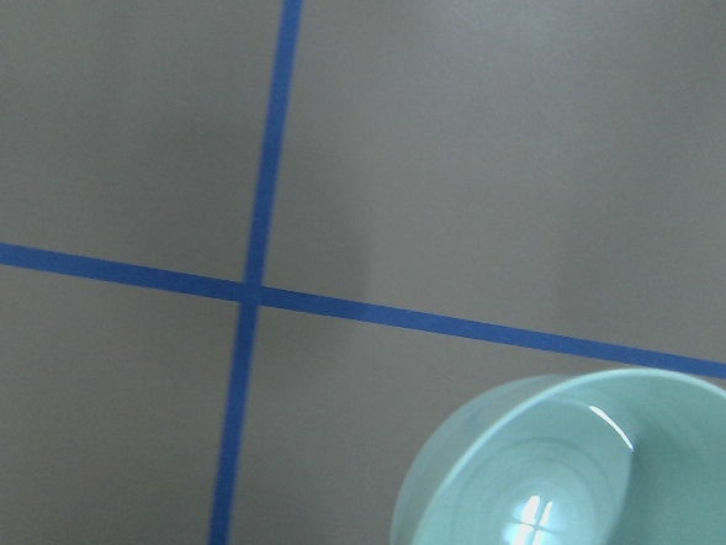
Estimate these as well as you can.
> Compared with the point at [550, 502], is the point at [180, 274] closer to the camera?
No.
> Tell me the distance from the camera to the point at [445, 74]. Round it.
Depth: 32 centimetres.
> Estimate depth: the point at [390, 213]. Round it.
It's roughly 31 centimetres from the lens.
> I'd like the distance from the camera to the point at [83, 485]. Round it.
27 centimetres, roughly.
